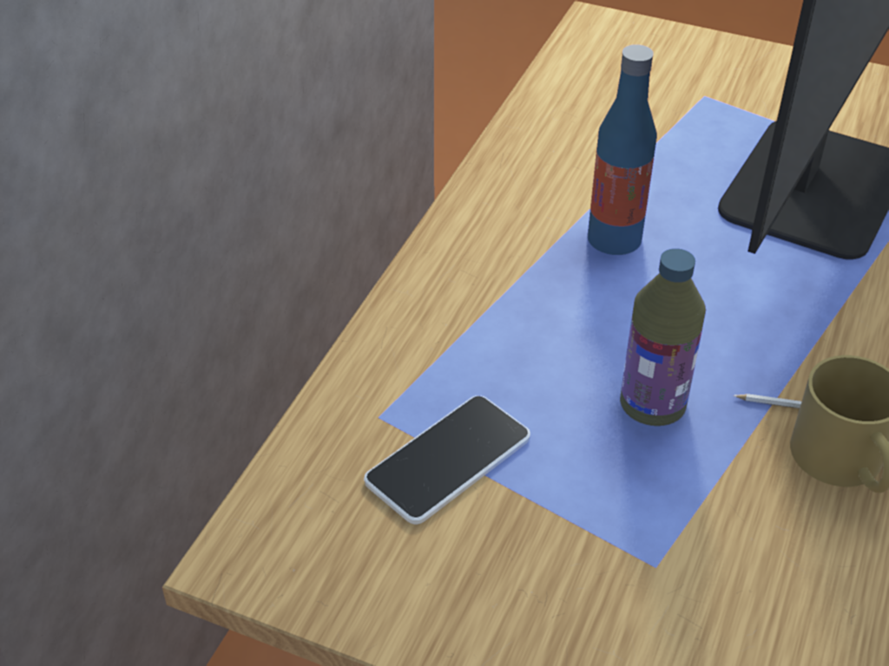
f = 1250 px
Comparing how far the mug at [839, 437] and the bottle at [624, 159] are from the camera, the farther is the bottle.
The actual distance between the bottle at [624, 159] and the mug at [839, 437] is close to 1.2 feet.
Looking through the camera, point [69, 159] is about 3.7 feet away.
